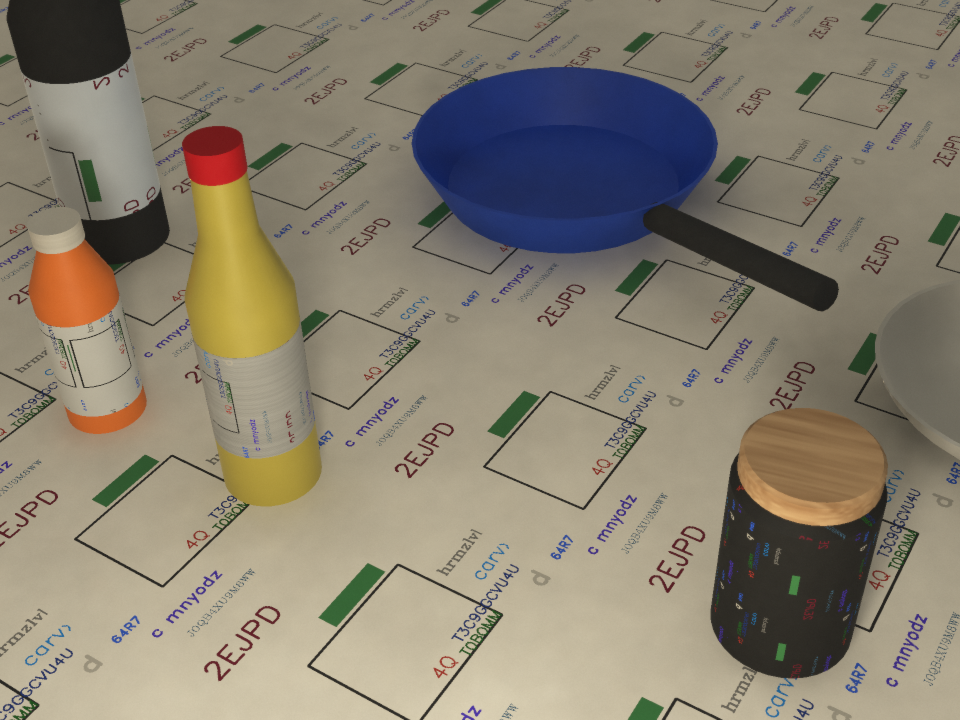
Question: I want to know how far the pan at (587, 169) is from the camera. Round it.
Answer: Approx. 103 cm.

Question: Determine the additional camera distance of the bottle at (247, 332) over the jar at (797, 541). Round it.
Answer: Approx. 9 cm.

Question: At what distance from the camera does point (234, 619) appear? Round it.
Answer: Approx. 69 cm.

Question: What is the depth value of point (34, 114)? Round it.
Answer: Approx. 89 cm.

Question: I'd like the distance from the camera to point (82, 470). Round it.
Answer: Approx. 78 cm.

